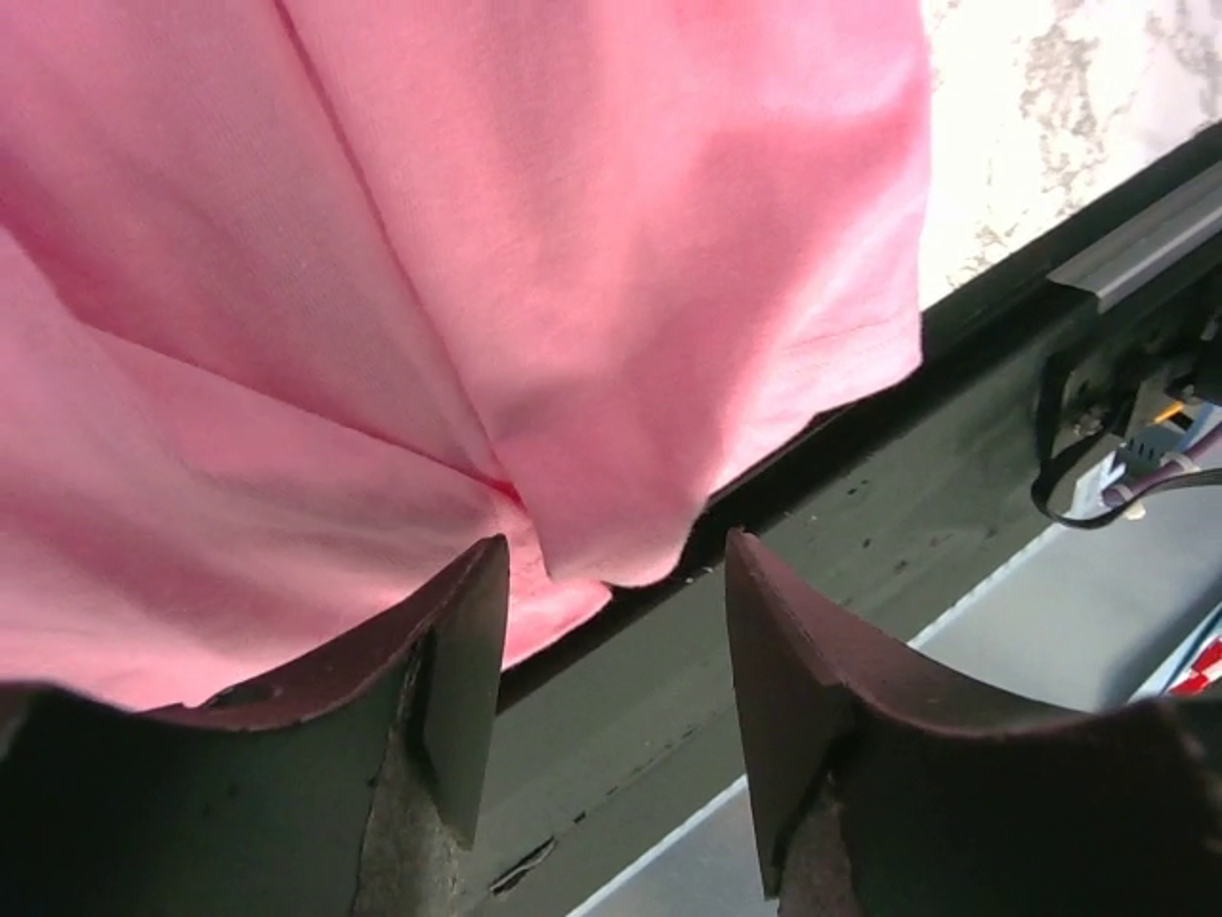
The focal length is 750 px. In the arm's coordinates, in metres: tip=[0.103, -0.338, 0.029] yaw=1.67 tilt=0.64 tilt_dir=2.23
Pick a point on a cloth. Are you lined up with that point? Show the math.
Cloth: pixel (379, 285)
Where the gripper would land if it went straight down: (589, 530)
Offset right in the picture ≈ -0.032 m
Offset up in the picture ≈ 0.054 m
Picture right, in the arm's axes = (cos(yaw), sin(yaw)) = (cos(1.67), sin(1.67)) = (-0.099, 0.995)
Picture up, in the arm's axes = (-sin(yaw), cos(yaw)) = (-0.995, -0.099)
Move = offset right × picture right + offset up × picture up = -0.032 × (-0.099, 0.995) + 0.054 × (-0.995, -0.099) = (-0.051, -0.037) m
Goal = tip + move = (0.103, -0.338) + (-0.051, -0.037) = (0.052, -0.375) m
Distance to move = √((-0.051)² + (-0.037)²) = 0.063 m
Lined up (within 0.02 m)? 0.063 ≥ 0.02, so no
